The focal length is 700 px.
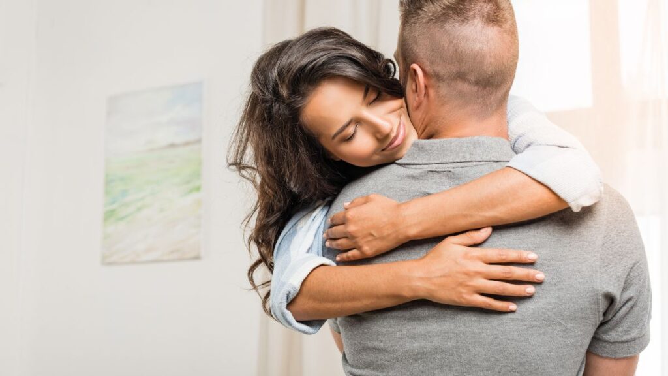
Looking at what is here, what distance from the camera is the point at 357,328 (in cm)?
108

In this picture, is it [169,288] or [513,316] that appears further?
[169,288]

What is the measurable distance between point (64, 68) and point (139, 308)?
151cm

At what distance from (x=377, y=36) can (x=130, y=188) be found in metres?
1.66

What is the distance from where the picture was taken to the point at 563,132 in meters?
1.06

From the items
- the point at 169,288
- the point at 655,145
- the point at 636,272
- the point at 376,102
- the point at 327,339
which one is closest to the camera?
the point at 636,272

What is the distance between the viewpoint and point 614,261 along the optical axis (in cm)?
93

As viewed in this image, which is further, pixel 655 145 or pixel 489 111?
pixel 655 145

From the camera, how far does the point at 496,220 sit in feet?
3.21

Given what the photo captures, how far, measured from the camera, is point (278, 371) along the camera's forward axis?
9.47ft

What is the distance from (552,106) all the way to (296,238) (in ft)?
4.93

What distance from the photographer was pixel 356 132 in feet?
3.98

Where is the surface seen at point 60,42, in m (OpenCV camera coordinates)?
(-1.60, -0.85, 4.09)

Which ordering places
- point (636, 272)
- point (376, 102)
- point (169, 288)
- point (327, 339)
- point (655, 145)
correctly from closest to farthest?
point (636, 272) < point (376, 102) < point (655, 145) < point (327, 339) < point (169, 288)

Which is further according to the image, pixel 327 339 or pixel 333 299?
pixel 327 339

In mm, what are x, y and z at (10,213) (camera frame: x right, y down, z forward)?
(-1842, 143, 3986)

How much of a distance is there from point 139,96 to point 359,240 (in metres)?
2.90

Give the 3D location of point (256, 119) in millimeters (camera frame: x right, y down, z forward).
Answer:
(-145, -127, 1307)

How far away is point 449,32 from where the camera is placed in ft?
3.45

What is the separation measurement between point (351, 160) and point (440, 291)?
0.35 m

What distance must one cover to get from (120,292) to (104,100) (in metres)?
1.06

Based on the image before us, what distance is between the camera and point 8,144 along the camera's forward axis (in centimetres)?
401

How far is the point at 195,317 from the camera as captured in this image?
132 inches
